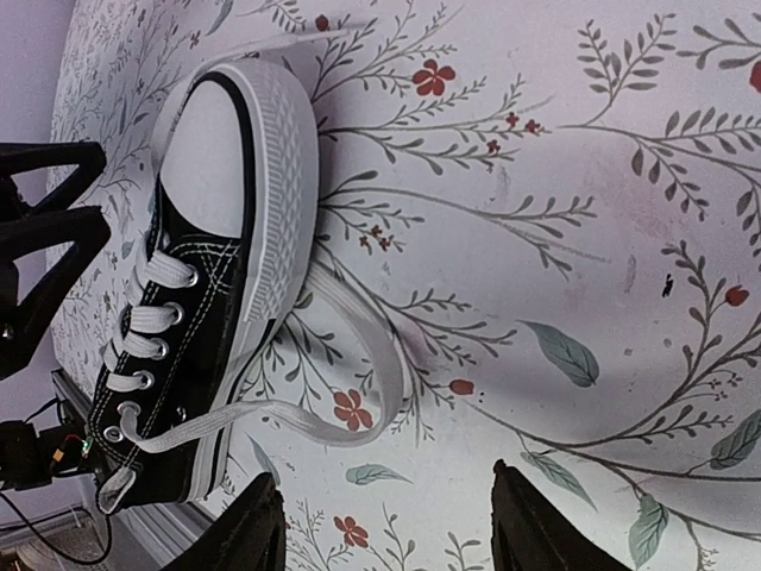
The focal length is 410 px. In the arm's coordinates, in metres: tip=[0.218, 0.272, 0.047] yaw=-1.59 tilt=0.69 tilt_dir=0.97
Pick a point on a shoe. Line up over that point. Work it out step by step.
Shoe: at (222, 252)
Going straight down, the gripper lands at: (456, 431)
Offset right in the image ≈ -0.065 m
Offset up in the image ≈ 0.061 m
Image right, in the arm's axes = (cos(yaw), sin(yaw)) = (cos(-1.59), sin(-1.59)) = (-0.019, -1.000)
Image up, in the arm's axes = (-sin(yaw), cos(yaw)) = (1.000, -0.019)
Move = offset right * image right + offset up * image up = -0.065 * (-0.019, -1.000) + 0.061 * (1.000, -0.019) = (0.062, 0.064) m
Target = tip + move = (0.218, 0.272) + (0.062, 0.064) = (0.280, 0.336) m
Distance to move = sqrt(0.062^2 + 0.064^2) = 0.089 m
Lined up already (within 0.02 m)? 0.089 >= 0.02, so no
